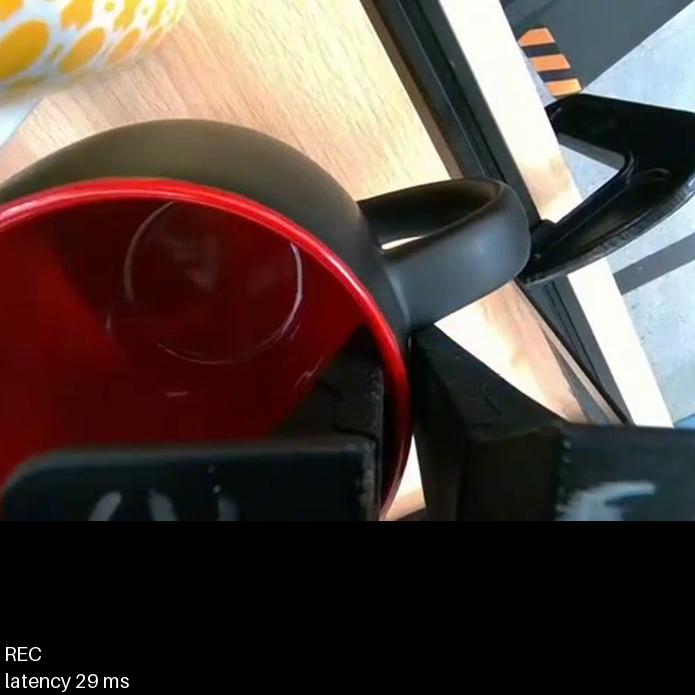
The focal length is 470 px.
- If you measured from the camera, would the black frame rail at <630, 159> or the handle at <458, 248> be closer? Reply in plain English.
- From the camera's viewpoint, the closer of the black frame rail at <630, 159> and the handle at <458, 248> is the handle.
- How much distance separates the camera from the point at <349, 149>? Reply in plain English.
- The depth of the point at <349, 149> is 6.7 in.
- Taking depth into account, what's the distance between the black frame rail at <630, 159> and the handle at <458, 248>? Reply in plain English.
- A string stretched from the black frame rail at <630, 159> to the handle at <458, 248> would measure 5.5 in.
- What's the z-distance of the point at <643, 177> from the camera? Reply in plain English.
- The estimated depth of the point at <643, 177> from the camera is 7.3 in.
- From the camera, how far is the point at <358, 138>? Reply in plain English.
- The range from the camera to the point at <358, 138> is 6.6 in.
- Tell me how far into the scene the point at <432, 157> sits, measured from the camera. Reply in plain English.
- In this image, the depth of the point at <432, 157> is roughly 6.7 in.
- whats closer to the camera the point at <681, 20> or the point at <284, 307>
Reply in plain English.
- Comparing how far the point at <681, 20> and the point at <284, 307> are from the camera, the nearer is the point at <284, 307>.
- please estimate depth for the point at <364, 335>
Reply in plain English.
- The depth of the point at <364, 335> is 3.7 in.
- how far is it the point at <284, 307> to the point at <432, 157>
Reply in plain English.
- The 3D distance between the point at <284, 307> and the point at <432, 157> comes to 3.0 in.
